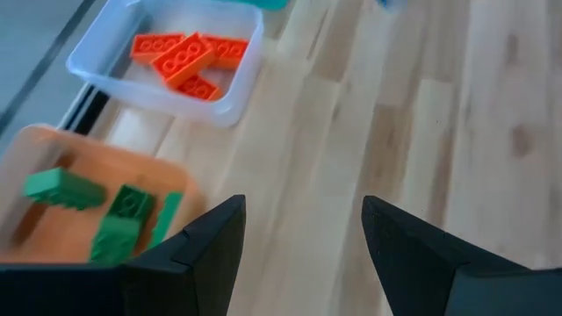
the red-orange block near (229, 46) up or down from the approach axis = up
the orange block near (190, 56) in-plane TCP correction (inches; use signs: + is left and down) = (4.5, -2.2)
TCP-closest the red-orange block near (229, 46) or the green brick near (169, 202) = green brick
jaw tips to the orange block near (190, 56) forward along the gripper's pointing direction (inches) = 9.5
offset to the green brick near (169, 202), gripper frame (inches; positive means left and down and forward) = (4.6, 2.8, 5.4)
